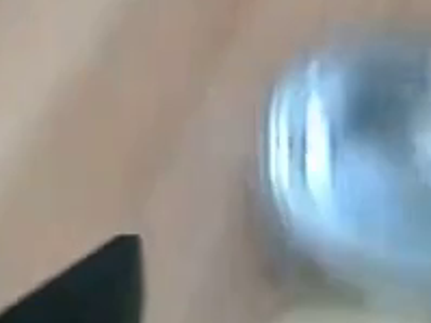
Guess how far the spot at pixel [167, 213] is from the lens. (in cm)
22.0 cm.
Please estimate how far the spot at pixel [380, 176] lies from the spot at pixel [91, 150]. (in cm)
9.3 cm.
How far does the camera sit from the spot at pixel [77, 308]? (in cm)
7.9 cm.
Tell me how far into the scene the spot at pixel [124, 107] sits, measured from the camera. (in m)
0.239 m.
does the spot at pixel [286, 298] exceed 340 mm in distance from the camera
Nope.
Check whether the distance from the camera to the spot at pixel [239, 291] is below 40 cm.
Yep.
